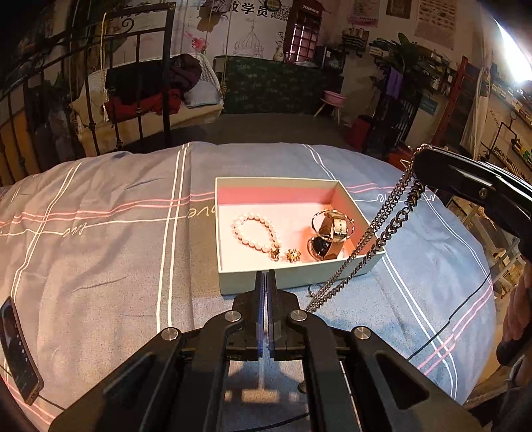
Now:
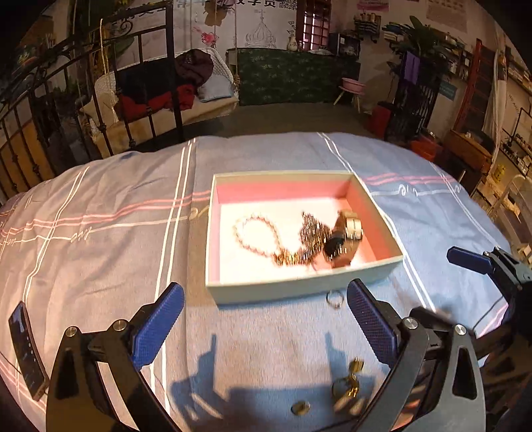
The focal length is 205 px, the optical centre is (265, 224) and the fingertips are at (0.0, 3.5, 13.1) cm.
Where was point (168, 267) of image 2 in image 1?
[170, 261]
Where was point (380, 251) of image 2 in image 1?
[363, 247]
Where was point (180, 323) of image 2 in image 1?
[187, 313]
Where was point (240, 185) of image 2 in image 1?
[239, 188]
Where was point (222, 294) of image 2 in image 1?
[229, 282]
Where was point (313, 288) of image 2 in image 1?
[305, 279]
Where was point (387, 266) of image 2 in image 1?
[369, 259]
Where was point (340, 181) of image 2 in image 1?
[327, 189]
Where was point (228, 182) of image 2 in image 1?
[227, 185]
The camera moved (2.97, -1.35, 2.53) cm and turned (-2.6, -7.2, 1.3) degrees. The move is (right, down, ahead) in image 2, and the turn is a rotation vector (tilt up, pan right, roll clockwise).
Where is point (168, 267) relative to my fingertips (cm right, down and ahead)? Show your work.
Same point in image 1: (170, 261)
Lens distortion: small
Corrected for the turn = (170, 261) rotated by (2.6, 7.2, -1.3) degrees = (201, 252)
Shift in x = 201 - 168 = 33 px
Pixels from centre = 201 - 265 = -64 px
Depth = (focal length * move right - pixels from centre * move ahead) / shift = (205 * 2.97 - (-64) * 2.53) / 33 = (608.85 - (-161.92)) / 33 = 770.77 / 33 = 23.4 cm
Right of the camera ~ -12.3 cm
Down from the camera ~ 5.4 cm
From the fingertips = (right, down, depth) - fingertips = (-12.3, 5.4, 23.4) - (0.0, 3.5, 13.1) = (-12.3, 1.9, 10.3) cm
If I closed now, would that point be between the fingertips? no
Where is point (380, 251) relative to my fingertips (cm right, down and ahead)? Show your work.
Same point in image 1: (363, 247)
Lens distortion: too large to triangulate
Depth ~ 21.9 cm
Right of the camera ~ 14.0 cm
Down from the camera ~ 3.3 cm
From the fingertips = (right, down, depth) - fingertips = (14.0, 3.3, 21.9) - (0.0, 3.5, 13.1) = (14.0, -0.2, 8.8) cm
If I closed now, would that point be between the fingertips? no
